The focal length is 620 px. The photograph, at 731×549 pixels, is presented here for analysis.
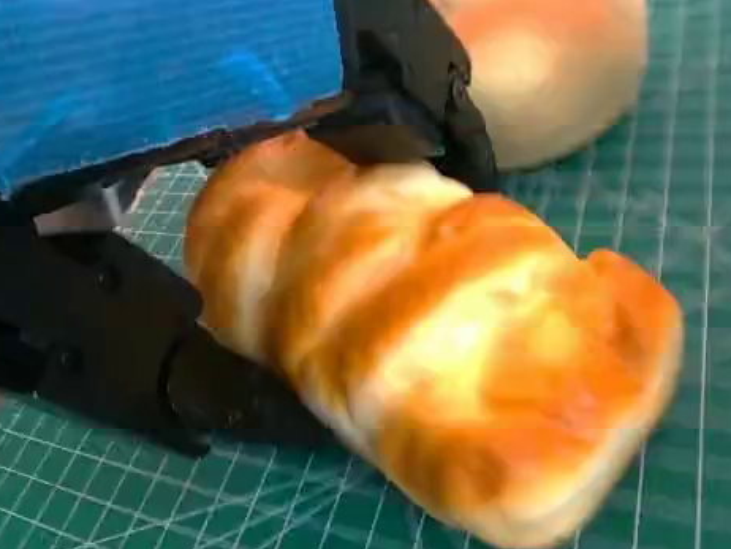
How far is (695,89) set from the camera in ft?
0.58

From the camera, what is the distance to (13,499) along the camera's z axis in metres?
0.16

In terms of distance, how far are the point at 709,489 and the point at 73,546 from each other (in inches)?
5.59

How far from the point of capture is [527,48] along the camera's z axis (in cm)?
15.3

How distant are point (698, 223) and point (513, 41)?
0.06 meters

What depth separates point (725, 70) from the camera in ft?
0.58

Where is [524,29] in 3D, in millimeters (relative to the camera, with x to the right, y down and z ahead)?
(38, -60, 153)

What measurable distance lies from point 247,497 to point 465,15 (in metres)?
0.13

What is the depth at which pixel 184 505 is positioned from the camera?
14.7cm

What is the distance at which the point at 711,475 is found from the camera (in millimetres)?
117

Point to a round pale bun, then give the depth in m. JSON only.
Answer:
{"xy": [548, 30], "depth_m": 0.153}

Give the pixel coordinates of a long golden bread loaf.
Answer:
[445,333]

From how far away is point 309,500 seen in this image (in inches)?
5.47

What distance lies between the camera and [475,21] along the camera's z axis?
155mm

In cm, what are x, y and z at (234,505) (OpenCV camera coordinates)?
(-3.1, 5.4, 14.4)

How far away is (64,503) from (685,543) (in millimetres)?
144
